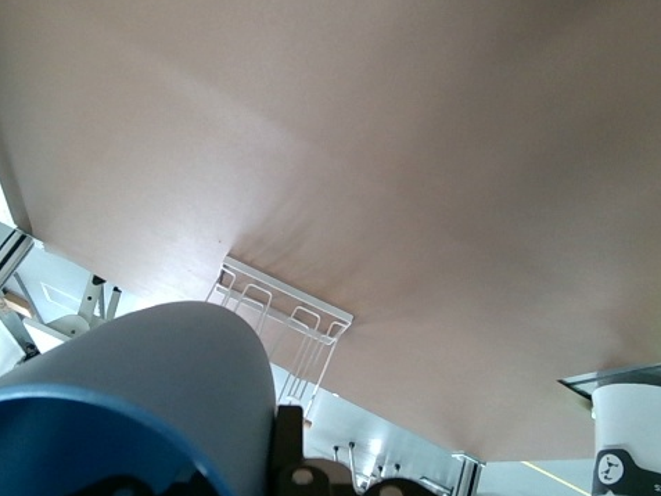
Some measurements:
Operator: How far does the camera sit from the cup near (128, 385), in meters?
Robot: 0.108 meters.
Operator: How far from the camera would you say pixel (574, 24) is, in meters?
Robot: 0.353 meters.
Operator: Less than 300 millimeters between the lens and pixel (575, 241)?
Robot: No.
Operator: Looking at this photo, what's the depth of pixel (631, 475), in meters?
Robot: 0.657 meters.
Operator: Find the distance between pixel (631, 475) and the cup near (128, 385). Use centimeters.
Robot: 72.5 centimeters.
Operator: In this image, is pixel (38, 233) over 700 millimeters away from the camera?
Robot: Yes.
